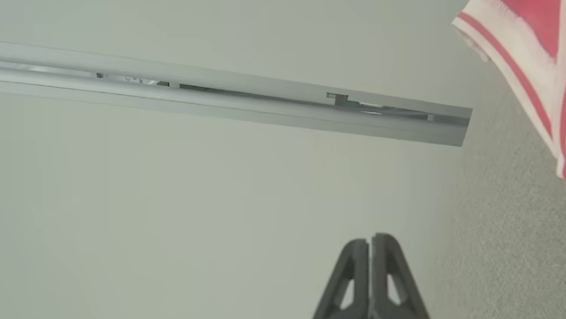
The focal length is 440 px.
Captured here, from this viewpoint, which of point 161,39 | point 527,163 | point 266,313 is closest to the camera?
point 527,163

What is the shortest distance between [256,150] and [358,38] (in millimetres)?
253

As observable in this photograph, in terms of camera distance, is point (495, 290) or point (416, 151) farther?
point (416, 151)

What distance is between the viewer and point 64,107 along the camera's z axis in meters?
0.79

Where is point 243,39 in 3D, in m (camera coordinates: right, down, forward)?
(-0.057, -0.180, 0.722)

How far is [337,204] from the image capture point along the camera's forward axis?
804 millimetres

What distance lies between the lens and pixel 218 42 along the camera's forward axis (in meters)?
0.73

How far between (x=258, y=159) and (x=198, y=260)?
0.814 ft

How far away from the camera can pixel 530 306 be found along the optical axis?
0.23 meters

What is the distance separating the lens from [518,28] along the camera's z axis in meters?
0.21

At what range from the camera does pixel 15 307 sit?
0.98 m

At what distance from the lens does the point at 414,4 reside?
2.152 ft

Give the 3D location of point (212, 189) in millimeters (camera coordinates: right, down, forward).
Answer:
(-124, 56, 824)

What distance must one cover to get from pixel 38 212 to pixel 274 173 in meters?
0.43

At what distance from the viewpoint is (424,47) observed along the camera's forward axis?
2.227ft

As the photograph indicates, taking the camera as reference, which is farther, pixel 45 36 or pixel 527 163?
pixel 45 36

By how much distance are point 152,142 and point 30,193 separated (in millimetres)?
247

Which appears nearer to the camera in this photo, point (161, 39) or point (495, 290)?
point (495, 290)

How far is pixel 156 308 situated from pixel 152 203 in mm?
247

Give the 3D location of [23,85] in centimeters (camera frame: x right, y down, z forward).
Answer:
(-39.5, -11.0, 77.8)

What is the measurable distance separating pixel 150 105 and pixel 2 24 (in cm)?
23.2

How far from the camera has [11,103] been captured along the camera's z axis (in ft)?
2.60

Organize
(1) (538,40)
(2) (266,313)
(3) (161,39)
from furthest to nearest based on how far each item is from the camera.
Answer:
(2) (266,313)
(3) (161,39)
(1) (538,40)
